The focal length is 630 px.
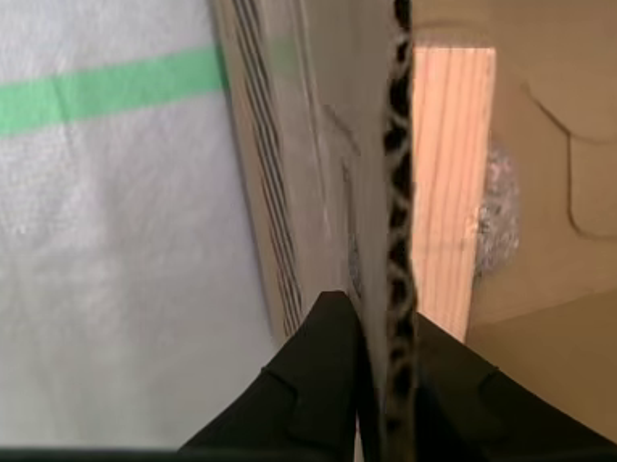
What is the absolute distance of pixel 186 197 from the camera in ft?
0.855

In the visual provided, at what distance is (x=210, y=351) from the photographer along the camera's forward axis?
0.870 feet

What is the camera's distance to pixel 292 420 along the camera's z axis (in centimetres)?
6.2

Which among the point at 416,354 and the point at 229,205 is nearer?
the point at 416,354

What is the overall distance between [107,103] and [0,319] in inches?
3.66

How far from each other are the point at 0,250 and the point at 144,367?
72 mm

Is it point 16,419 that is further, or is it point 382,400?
point 16,419

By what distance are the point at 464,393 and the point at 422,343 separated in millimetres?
15

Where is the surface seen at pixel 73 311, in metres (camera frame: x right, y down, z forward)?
(-0.093, 0.032, 0.248)

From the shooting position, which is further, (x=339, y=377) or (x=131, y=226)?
(x=131, y=226)

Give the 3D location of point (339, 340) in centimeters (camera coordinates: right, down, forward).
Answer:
(0.4, 1.4, 8.3)

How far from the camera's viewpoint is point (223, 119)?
265 millimetres

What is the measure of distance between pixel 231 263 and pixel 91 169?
6.8cm

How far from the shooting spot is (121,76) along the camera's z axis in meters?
0.251

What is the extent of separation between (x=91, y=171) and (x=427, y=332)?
19.6 cm

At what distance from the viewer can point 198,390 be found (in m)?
0.264

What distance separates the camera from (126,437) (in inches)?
10.06

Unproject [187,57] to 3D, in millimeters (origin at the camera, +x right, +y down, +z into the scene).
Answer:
(-50, -72, 259)

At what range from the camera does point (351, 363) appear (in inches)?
3.01

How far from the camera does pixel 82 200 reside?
24.8cm

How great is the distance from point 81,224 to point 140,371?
0.209 feet
